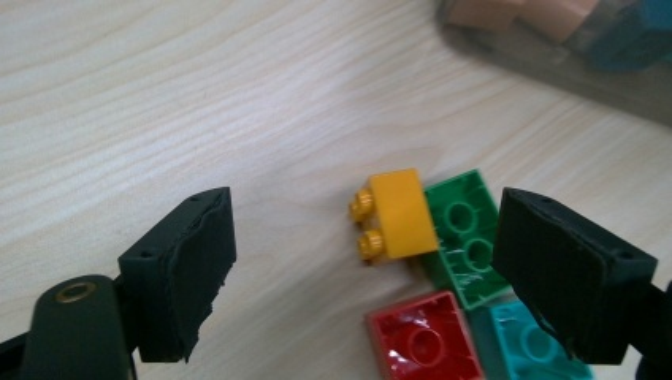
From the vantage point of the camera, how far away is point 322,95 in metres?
0.17

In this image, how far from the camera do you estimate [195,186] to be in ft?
0.50

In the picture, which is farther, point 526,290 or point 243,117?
point 243,117

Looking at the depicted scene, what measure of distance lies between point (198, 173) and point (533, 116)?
0.562 ft

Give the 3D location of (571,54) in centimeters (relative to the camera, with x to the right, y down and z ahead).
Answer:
(13.2, -7.6, 19.1)

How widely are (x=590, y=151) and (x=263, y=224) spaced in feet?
0.56

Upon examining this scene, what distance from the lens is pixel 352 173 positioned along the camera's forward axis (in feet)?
0.53

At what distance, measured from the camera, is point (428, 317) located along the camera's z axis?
128 mm

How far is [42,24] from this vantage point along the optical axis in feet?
0.54

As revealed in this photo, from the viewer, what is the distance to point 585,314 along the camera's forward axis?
0.07 metres

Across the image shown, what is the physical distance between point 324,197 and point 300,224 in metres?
0.02

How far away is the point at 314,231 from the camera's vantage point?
0.498 feet

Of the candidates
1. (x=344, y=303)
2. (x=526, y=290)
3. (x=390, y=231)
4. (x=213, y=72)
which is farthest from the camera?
(x=213, y=72)

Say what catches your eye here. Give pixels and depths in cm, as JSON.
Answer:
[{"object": "green brick", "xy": [463, 238], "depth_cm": 13.9}, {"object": "teal brick", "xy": [526, 349], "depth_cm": 12.7}, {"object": "small yellow plastic brick", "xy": [397, 216], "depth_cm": 12.4}, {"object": "red brick", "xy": [425, 345], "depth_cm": 12.5}]

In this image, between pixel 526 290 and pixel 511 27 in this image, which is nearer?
pixel 526 290

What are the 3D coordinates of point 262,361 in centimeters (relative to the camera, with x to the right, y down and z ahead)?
(-2.9, 6.8, 13.5)

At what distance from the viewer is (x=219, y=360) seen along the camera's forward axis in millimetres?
133

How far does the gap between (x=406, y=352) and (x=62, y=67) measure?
196 millimetres
